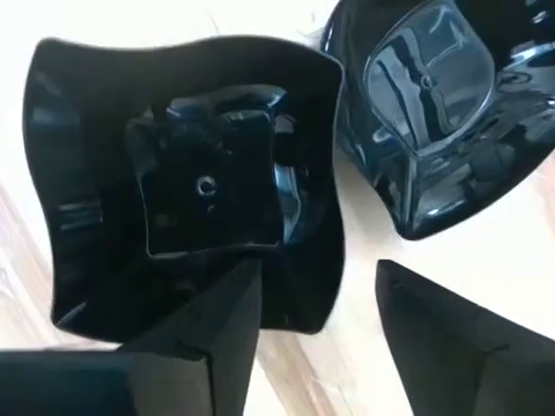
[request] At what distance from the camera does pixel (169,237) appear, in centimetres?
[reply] 12.4 cm
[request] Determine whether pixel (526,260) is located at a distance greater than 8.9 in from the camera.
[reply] No
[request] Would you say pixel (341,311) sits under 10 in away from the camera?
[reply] Yes
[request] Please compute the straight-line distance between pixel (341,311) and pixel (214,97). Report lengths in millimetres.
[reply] 105 mm
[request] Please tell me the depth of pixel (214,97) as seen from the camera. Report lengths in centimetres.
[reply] 11.3 cm
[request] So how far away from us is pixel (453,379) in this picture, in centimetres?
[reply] 6.6 cm
